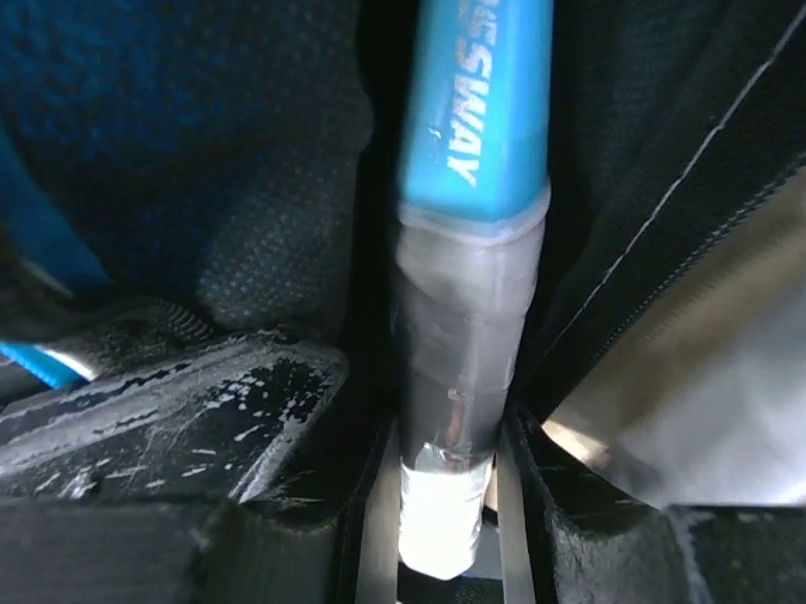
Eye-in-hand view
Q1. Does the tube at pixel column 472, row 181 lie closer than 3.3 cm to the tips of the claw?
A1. no

